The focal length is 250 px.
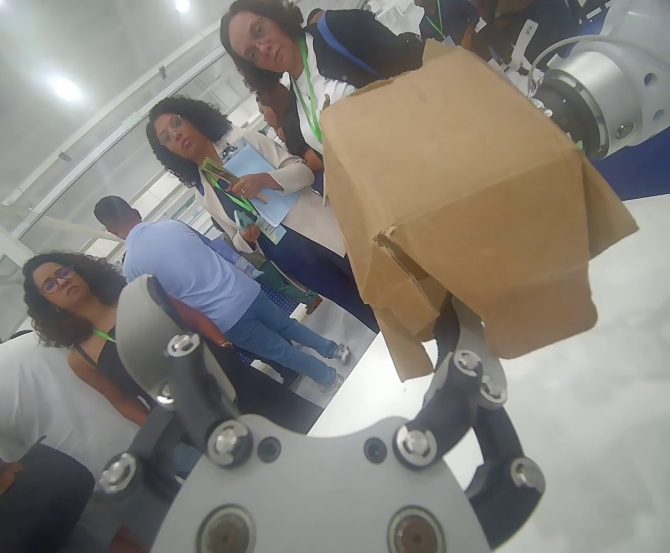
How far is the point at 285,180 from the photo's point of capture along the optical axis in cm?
99.3

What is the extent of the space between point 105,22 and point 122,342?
15.746 ft

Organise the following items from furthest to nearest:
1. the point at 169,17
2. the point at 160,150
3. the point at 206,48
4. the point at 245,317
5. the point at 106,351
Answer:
1. the point at 206,48
2. the point at 169,17
3. the point at 245,317
4. the point at 160,150
5. the point at 106,351

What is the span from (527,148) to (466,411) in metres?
0.085

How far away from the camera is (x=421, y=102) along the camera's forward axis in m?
0.103

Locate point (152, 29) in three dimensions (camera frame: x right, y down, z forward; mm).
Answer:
(-2349, -3332, 3045)

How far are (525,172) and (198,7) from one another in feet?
17.380

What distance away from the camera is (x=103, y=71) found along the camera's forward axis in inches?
119.52

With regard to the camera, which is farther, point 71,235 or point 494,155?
point 71,235

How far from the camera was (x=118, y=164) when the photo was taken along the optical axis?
12.962 feet

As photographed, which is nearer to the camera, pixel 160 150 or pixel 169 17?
pixel 160 150

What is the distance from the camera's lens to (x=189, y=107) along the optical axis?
38.28 inches

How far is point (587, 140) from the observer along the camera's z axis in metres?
0.147

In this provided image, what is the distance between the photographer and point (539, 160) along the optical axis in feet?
0.251

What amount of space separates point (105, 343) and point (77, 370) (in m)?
0.156

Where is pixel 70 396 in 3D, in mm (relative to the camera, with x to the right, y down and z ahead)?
(-1076, 506, 971)

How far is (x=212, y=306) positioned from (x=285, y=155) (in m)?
0.856

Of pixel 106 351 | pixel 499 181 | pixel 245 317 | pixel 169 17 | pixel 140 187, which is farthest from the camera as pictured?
pixel 140 187

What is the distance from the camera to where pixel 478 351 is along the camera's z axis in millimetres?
92

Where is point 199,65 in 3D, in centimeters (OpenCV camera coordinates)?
(-202.7, -336.8, 379.0)

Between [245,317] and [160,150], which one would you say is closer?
[160,150]

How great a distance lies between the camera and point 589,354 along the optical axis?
30.5cm

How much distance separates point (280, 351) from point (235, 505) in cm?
158.0
